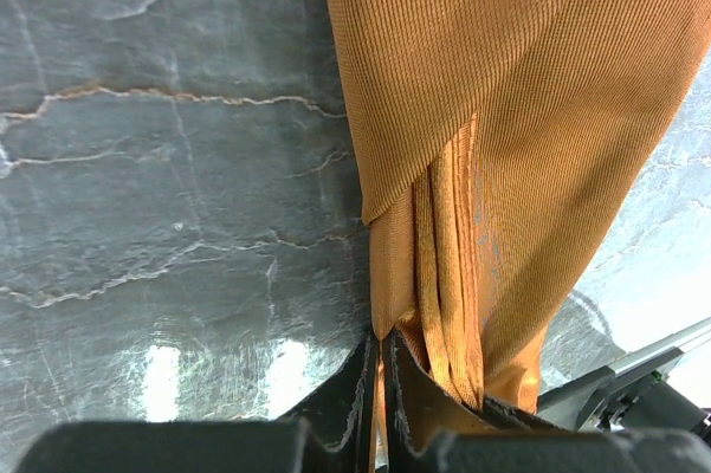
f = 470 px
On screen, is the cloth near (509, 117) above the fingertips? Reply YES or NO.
YES
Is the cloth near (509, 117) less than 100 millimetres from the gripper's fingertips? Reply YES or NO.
YES
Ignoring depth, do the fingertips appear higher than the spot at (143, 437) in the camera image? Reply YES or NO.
YES
